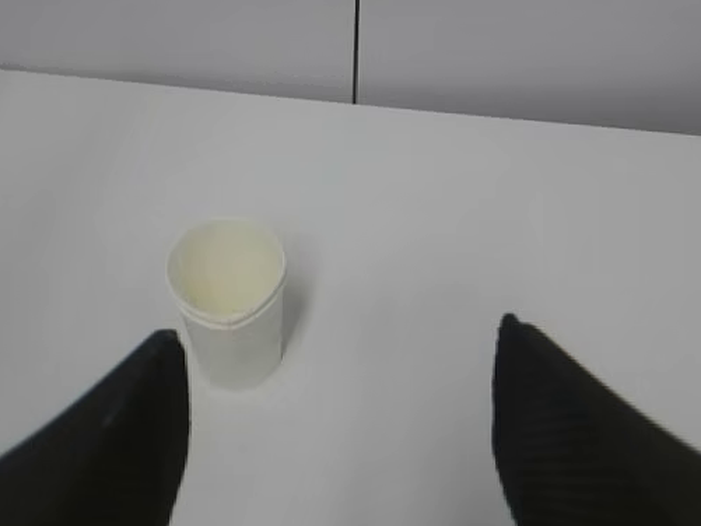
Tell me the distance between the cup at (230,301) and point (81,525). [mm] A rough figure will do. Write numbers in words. three hundred sixty-six millimetres
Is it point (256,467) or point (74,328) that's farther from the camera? point (74,328)
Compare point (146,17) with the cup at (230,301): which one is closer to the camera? the cup at (230,301)
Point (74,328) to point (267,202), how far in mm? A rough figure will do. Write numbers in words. one hundred seventy-five millimetres
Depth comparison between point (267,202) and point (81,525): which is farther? point (267,202)
